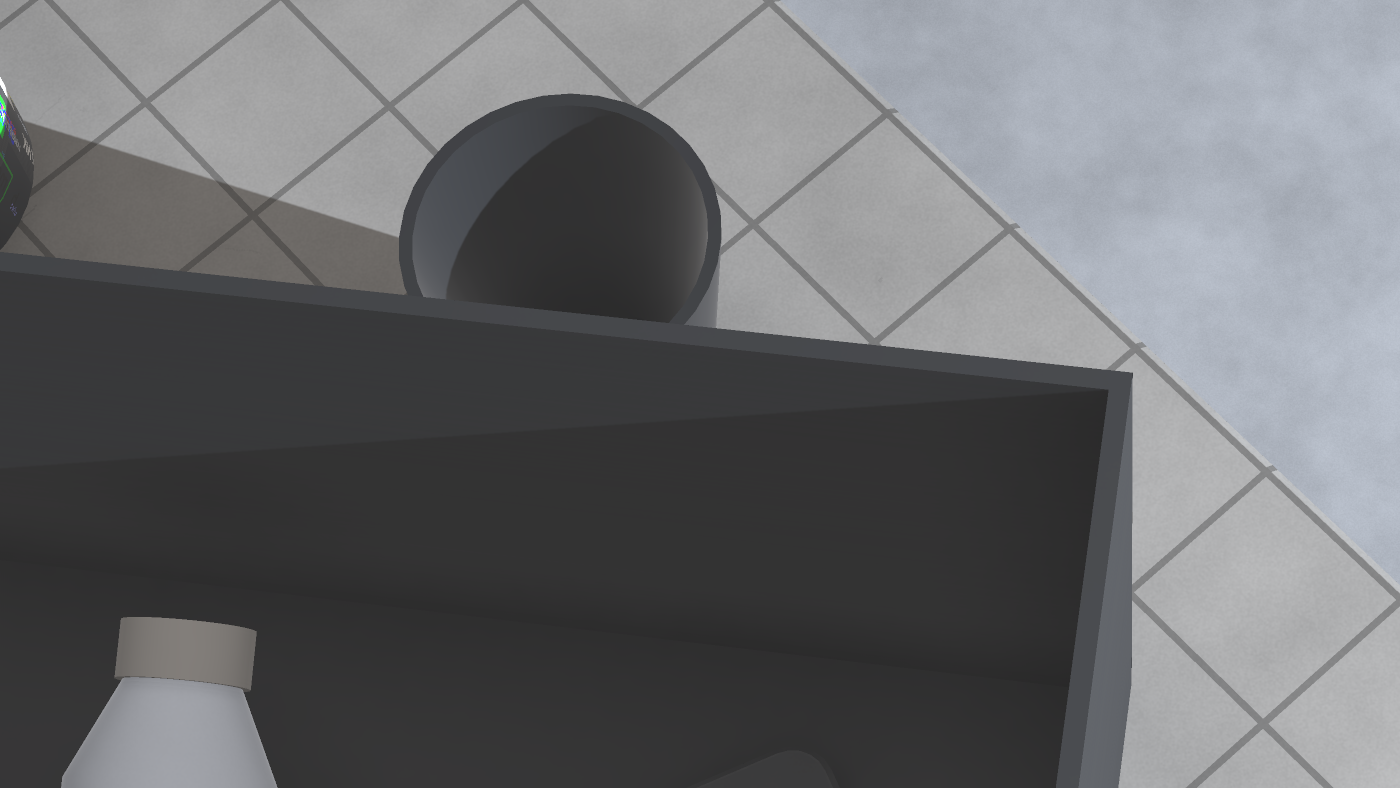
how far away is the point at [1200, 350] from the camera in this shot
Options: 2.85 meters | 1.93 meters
1.93 meters
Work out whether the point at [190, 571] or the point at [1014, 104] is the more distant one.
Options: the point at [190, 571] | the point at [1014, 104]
the point at [1014, 104]
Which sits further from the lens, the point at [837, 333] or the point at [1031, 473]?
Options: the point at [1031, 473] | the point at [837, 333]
the point at [837, 333]
